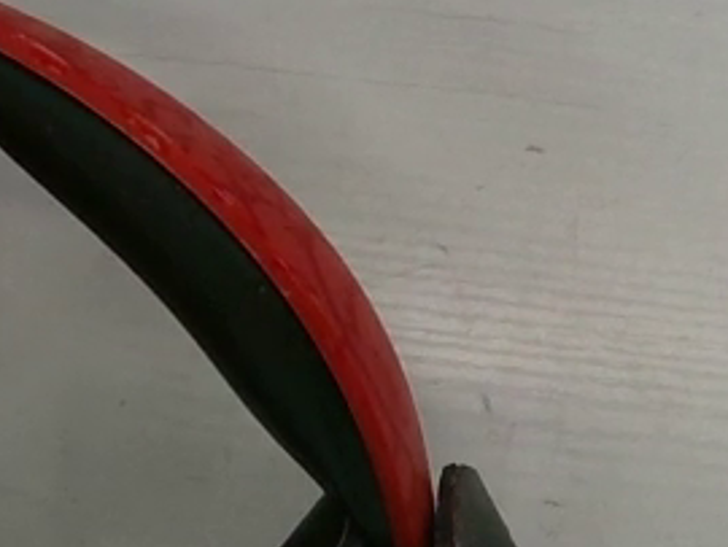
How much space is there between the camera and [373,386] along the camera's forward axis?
0.364 feet

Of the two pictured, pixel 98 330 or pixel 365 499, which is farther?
pixel 98 330

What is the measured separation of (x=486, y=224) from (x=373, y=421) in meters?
0.091

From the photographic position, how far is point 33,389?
0.635 feet

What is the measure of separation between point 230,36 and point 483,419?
8.4 cm

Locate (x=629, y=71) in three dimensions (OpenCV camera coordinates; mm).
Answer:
(50, -37, 197)

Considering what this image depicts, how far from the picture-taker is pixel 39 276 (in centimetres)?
19.7

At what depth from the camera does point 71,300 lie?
0.196 metres

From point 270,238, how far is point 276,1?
0.340ft

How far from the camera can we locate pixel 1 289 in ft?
0.645

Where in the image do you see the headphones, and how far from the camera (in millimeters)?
(217, 230), 109 millimeters

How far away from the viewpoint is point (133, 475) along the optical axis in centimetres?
19.1

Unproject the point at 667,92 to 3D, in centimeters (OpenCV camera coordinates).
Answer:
(5.7, -3.3, 19.6)

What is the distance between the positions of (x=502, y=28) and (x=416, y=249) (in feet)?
0.146

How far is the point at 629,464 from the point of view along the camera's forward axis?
18.6 cm

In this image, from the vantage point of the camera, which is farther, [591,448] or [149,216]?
[591,448]

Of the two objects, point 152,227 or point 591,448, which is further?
point 591,448

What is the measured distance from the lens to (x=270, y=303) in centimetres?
10.8
